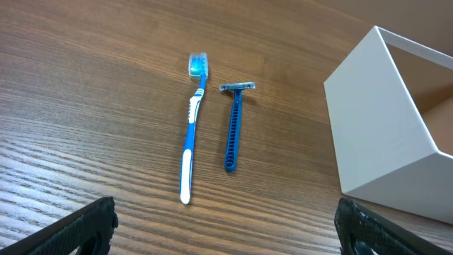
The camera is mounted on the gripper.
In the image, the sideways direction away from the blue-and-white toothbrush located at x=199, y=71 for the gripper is right.
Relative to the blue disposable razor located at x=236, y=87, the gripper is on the left.
